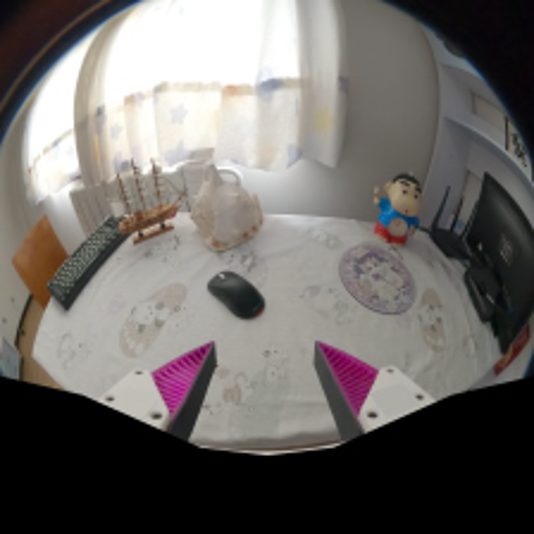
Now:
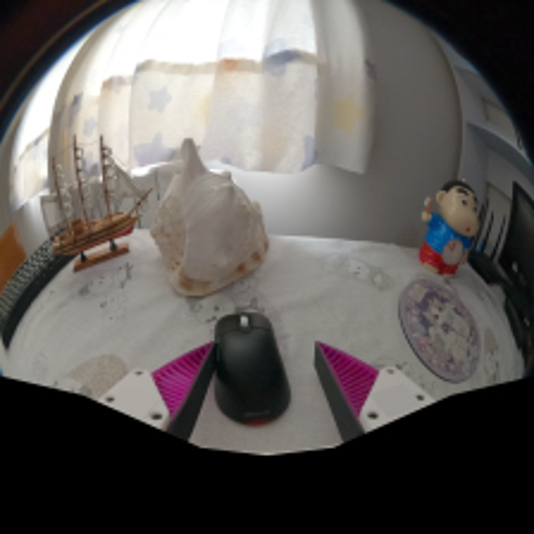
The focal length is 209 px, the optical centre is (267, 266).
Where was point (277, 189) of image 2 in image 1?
[272, 178]
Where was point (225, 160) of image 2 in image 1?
[233, 161]
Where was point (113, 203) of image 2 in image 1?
[163, 200]
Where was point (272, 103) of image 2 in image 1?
[264, 122]
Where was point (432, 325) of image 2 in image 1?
[364, 273]
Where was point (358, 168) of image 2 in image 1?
[331, 163]
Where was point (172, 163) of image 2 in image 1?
[194, 160]
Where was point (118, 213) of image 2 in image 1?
[166, 205]
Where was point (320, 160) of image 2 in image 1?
[304, 156]
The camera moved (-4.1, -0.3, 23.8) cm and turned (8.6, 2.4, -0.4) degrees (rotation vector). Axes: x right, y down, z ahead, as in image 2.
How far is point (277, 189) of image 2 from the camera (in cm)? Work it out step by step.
Same point in image 1: (272, 178)
Lens distortion: too large to triangulate
Depth ≈ 58.7 cm
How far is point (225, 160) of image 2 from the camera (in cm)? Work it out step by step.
Same point in image 1: (233, 161)
Lens distortion: too large to triangulate
Depth ≈ 47.6 cm
